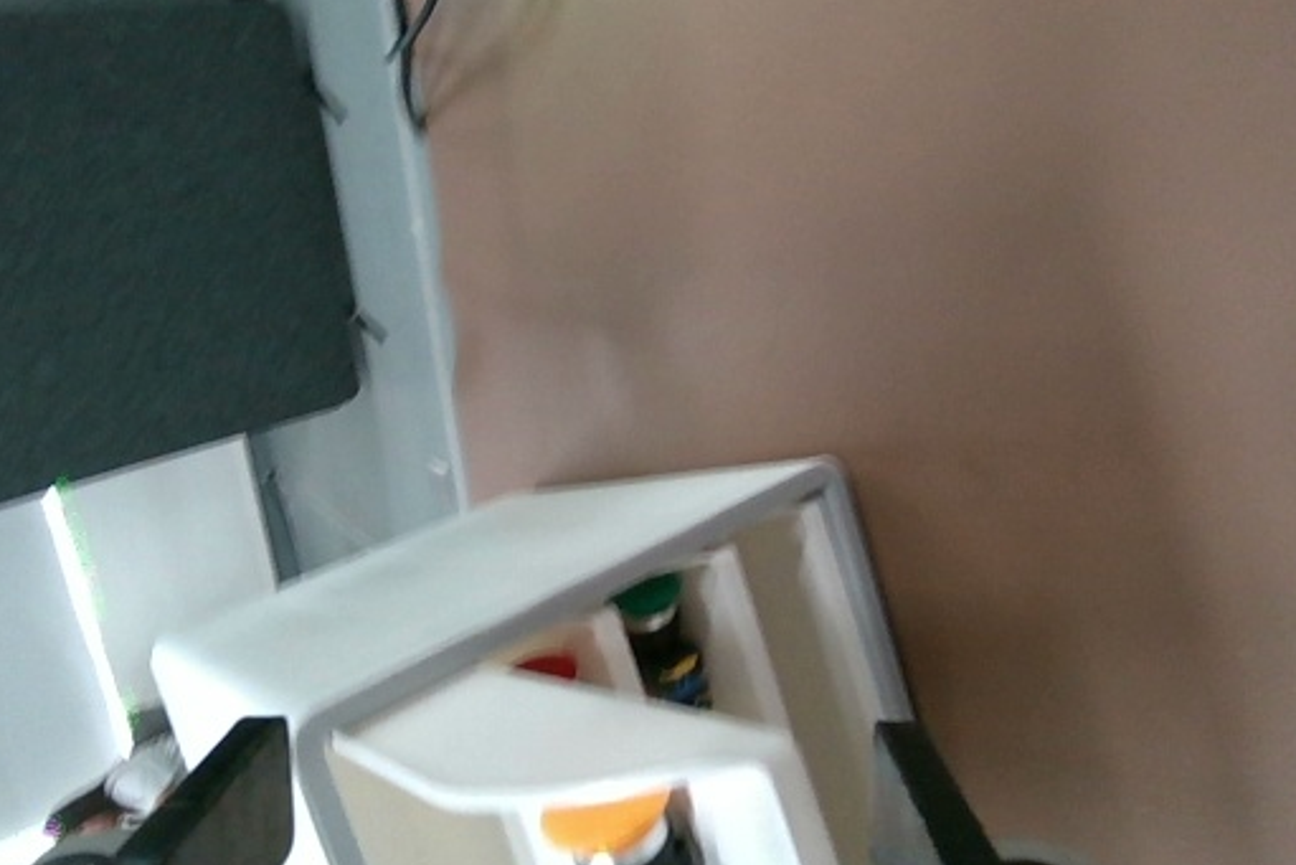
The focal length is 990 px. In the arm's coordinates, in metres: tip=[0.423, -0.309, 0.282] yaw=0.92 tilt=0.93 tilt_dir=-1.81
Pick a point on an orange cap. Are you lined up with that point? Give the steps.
Orange cap: at (609, 828)
Going straight down, the gripper lands at: (1268, 356)
Gap right in the image ≈ -0.059 m
Gap up in the image ≈ -0.094 m
Image right, in the arm's axes = (cos(yaw), sin(yaw)) = (cos(0.92), sin(0.92)) = (0.606, 0.796)
Image up, in the arm's axes = (-sin(yaw), cos(yaw)) = (-0.796, 0.606)
Move = gap right × image right + gap up × image up = -0.059 × (0.606, 0.796) + (-0.094) × (-0.796, 0.606) = (0.039, -0.104) m
New position = tip + move = (0.423, -0.309) + (0.039, -0.104) = (0.462, -0.413) m
Length of the move = √(0.039² + (-0.104)²) = 0.111 m
Lined up (within 0.02 m)? 0.111 ≥ 0.02, so no
